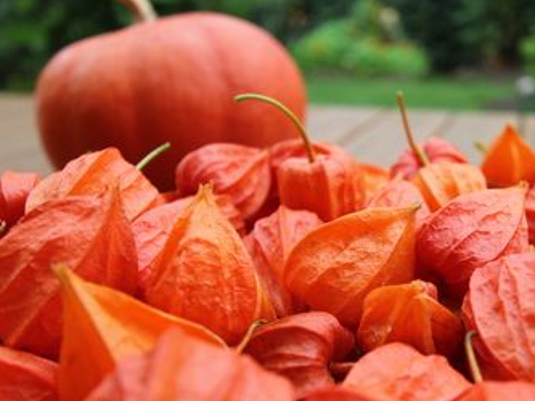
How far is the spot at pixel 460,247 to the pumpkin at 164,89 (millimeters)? approximately 308 millimeters
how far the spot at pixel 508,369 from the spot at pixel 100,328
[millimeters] approximately 132 millimeters
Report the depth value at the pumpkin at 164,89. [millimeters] approximately 712 millimeters
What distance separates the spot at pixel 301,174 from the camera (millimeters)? approximately 490 millimeters
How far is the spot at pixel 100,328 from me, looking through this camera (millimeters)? approximately 411 millimeters
